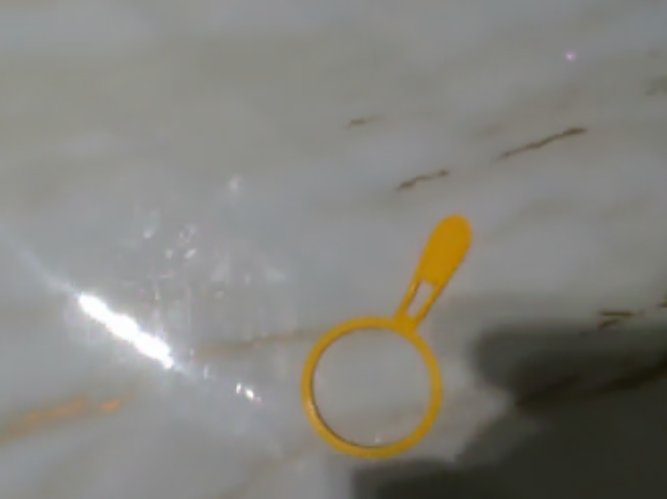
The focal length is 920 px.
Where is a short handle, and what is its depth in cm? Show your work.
Position in the image: (451, 239)
Edge pixels: (406, 329), (462, 216)
Span in pixels = sqrt((462 - 406)**2 + (329 - 216)**2) = 126 px
Real span ~ 5.4 cm
Depth = focal length * real span / span in pixels = 920 * 5.4 / 126 = 39.4 cm
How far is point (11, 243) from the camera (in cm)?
39.2
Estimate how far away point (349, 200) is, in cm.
39.3
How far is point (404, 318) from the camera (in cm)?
39.3
